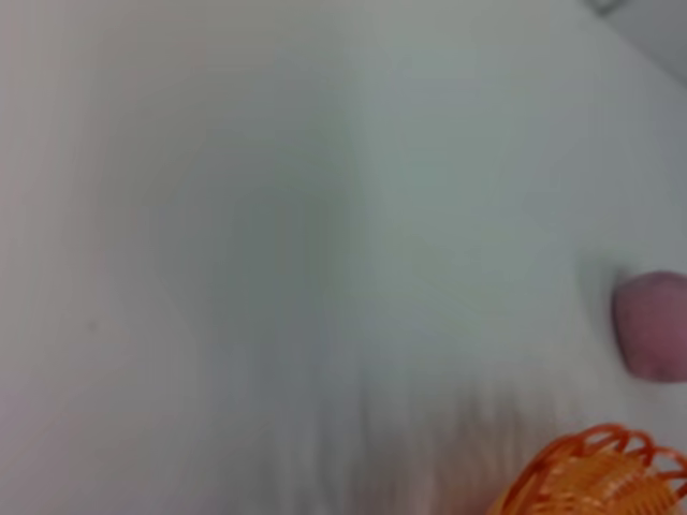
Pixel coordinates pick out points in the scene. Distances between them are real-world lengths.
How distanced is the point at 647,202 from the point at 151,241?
0.368 metres

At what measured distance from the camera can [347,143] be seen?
0.800ft

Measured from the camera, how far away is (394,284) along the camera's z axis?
244 millimetres

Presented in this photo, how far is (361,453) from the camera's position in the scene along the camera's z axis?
21.1cm

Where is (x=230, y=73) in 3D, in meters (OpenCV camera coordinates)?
(-0.034, -0.061, 0.213)

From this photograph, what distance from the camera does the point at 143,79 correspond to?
0.622 ft

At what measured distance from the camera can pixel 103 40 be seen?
184 mm

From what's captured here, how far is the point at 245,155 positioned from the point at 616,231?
0.269 meters

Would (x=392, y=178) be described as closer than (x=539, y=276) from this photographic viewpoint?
Yes

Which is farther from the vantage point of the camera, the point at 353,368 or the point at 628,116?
the point at 628,116

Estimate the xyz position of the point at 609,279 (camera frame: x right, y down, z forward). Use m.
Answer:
(0.152, 0.011, 0.368)

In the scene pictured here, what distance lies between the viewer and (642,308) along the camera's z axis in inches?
12.97

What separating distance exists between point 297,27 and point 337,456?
15.2cm

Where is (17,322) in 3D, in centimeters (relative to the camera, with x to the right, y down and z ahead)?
(-7.2, 1.4, 15.0)

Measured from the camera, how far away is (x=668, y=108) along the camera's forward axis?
0.520 meters

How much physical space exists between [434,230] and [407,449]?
0.296 ft

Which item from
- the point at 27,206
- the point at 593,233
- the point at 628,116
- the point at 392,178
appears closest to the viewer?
the point at 27,206

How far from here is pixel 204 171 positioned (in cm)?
19.6

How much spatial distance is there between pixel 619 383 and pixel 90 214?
0.285 meters

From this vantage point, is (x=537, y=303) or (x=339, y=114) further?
(x=537, y=303)

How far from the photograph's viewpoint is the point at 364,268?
0.768 feet

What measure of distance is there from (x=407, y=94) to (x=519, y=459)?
0.158 m

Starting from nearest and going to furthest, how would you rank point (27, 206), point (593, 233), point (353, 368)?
point (27, 206)
point (353, 368)
point (593, 233)
